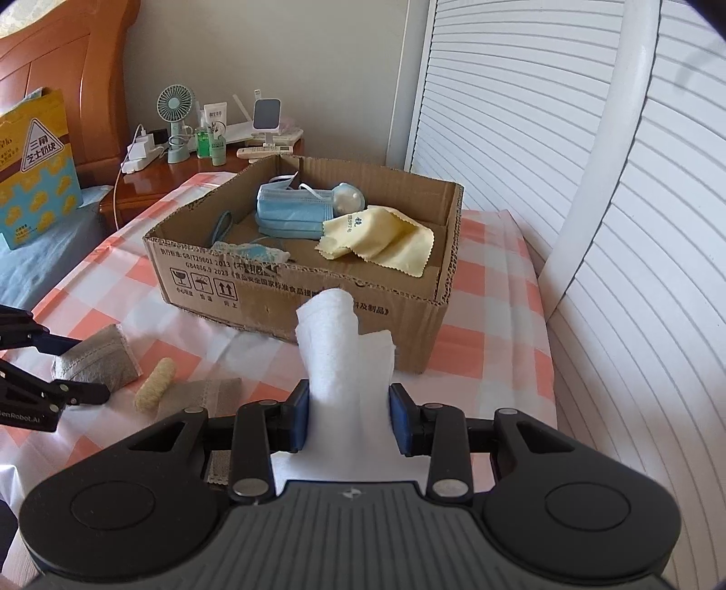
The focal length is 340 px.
<question>Suppose the grey pouch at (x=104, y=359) stays put and the white tissue is blown away from it. Would the white tissue drift to the right in the photo?</question>
<answer>yes</answer>
<question>In a mirror-image copy of this photo, is the white tissue to the left or right of the grey pouch?</question>
<answer>left</answer>
<question>If you ran np.fliplr on the photo, which side would the cardboard box at (x=230, y=289) appear on, right or left?</question>
<answer>right</answer>
